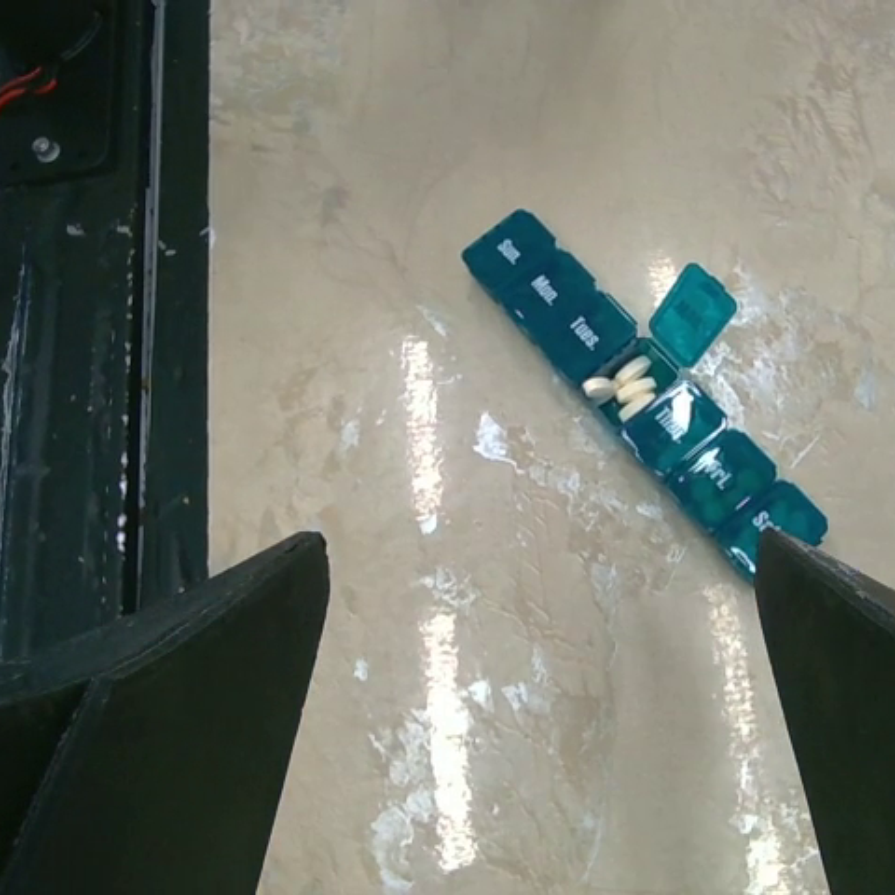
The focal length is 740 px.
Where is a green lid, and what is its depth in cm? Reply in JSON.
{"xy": [694, 312], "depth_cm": 30.0}
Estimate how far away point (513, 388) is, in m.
0.345
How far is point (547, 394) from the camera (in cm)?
34.2
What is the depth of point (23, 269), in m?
0.390
